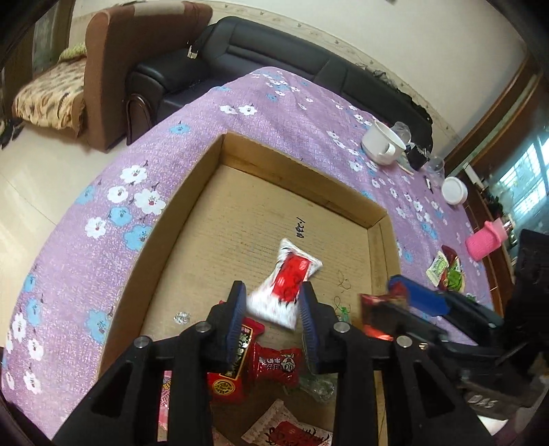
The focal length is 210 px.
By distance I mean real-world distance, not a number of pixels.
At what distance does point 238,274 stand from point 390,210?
0.839ft

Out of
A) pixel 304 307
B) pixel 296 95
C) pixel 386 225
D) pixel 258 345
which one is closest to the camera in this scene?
pixel 304 307

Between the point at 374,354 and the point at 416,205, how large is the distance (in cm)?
37.7

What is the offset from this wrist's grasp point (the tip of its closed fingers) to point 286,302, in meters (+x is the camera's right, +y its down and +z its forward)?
(0.010, 0.013, 0.009)

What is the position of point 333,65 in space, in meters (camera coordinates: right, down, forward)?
(0.387, -1.059, 0.988)

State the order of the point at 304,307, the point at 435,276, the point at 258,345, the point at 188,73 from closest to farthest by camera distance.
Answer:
the point at 304,307 < the point at 258,345 < the point at 435,276 < the point at 188,73

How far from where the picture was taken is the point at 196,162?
0.146 meters

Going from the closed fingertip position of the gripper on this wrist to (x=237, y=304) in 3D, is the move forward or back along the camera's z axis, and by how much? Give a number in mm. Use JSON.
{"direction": "back", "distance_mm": 35}

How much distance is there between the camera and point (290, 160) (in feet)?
0.633

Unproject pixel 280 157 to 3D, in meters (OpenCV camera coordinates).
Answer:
(0.008, -0.071, 0.192)

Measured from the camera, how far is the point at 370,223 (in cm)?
23.3

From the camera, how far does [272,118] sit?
0.283 m

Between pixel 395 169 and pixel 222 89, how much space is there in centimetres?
36.9

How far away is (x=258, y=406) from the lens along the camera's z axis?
0.342ft

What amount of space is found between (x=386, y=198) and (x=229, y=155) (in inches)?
9.76

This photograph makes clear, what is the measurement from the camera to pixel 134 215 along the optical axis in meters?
0.136

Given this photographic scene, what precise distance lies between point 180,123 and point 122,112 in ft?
3.832

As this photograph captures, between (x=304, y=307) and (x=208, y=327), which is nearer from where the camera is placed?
(x=208, y=327)

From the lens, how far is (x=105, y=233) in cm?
11.8

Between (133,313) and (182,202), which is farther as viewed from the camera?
(182,202)

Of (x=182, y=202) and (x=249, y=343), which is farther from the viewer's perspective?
(x=182, y=202)

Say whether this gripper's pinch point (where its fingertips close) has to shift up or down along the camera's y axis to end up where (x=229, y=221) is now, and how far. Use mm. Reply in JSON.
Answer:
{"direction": "up", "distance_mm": 44}

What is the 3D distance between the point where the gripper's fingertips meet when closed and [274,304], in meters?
0.015

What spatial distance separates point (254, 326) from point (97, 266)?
11.5 centimetres

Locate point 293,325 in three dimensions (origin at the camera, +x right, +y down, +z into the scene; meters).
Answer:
(0.015, 0.065, 0.138)

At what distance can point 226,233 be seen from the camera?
0.544ft

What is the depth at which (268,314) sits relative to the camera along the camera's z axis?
0.442ft
